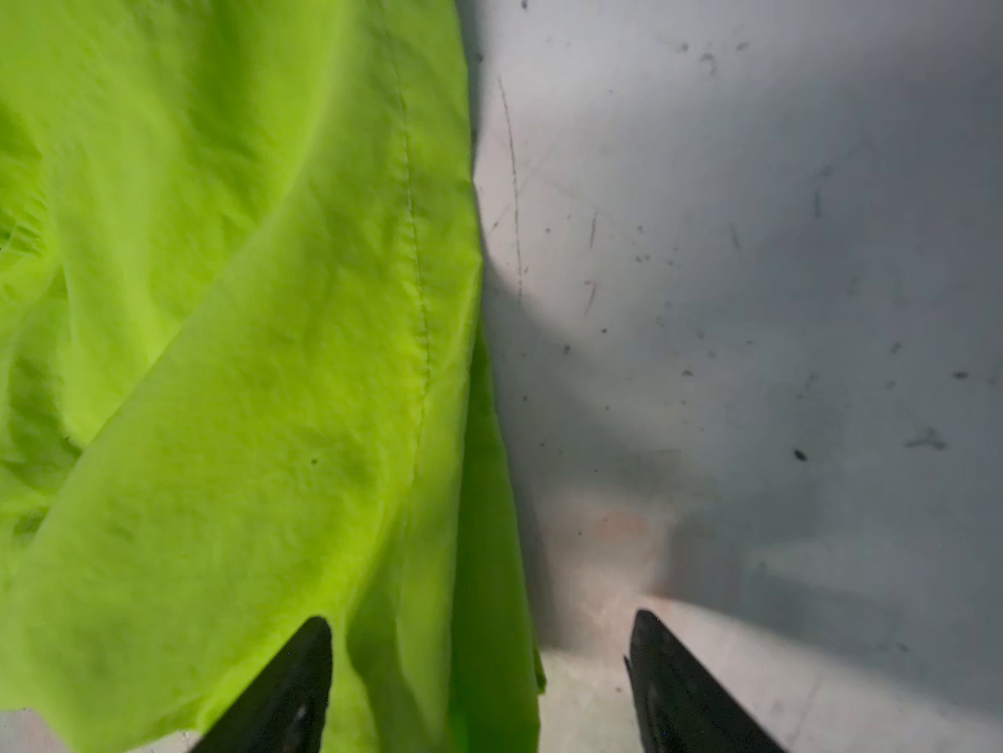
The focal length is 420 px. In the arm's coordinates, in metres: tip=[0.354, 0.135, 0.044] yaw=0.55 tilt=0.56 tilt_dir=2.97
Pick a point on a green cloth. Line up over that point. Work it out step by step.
Green cloth: at (177, 170)
Spot straight below the gripper: (500, 585)
Gap right in the picture ~ -0.097 m
Gap up in the picture ~ 0.108 m
Picture right, in the arm's axes = (cos(yaw), sin(yaw)) = (cos(0.55), sin(0.55)) = (0.853, 0.523)
Picture up, in the arm's axes = (-sin(yaw), cos(yaw)) = (-0.523, 0.853)
Move = gap right * picture right + gap up * picture up = -0.097 * (0.853, 0.523) + 0.108 * (-0.523, 0.853) = (-0.139, 0.041) m
New position = tip + move = (0.354, 0.135) + (-0.139, 0.041) = (0.215, 0.176) m
Length of the move = sqrt((-0.139)**2 + 0.041**2) = 0.145 m
Lined up already (within 0.02 m)? 0.145 >= 0.02, so no
